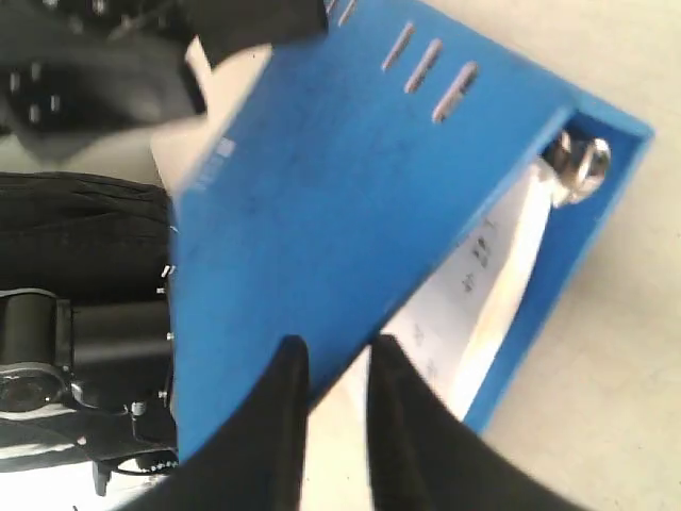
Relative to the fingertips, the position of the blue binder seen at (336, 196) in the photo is higher.
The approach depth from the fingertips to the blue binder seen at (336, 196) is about 4 cm.
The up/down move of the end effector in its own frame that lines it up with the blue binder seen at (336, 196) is 3 cm up.
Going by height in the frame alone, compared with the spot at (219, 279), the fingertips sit lower.
